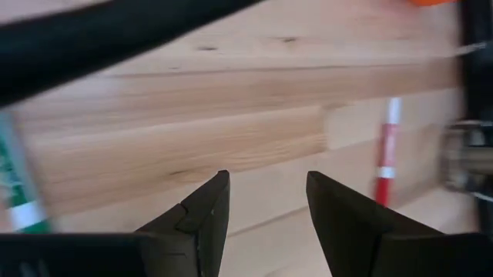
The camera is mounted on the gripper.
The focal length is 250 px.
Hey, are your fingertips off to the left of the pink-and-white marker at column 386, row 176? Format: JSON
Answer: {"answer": true}
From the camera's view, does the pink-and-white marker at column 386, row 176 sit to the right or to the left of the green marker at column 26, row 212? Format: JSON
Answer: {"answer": "right"}
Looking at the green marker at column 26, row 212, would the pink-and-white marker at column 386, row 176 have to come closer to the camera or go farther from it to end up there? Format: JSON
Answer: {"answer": "closer"}
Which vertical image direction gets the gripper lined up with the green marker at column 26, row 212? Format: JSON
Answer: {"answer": "down"}
